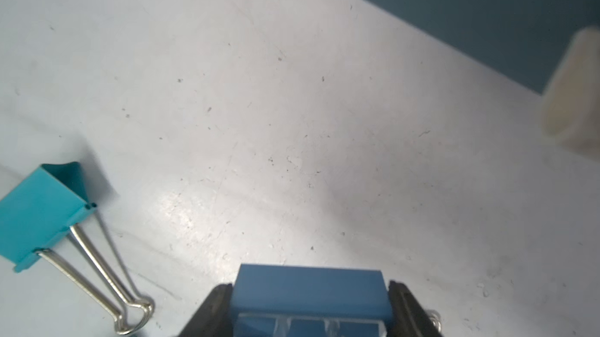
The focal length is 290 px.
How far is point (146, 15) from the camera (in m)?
0.17
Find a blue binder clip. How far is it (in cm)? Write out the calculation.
Pixel: (41, 211)
Edges: (13, 188), (138, 329)
Span in pixels = sqrt((138 - 13)^2 + (329 - 188)^2) = 188 px
True span: about 9.5 cm
Distance = focal length * true span / span in pixels = 290 * 9.5 / 188 = 14.7 cm
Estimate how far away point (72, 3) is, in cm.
17.1
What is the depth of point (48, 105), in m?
0.17
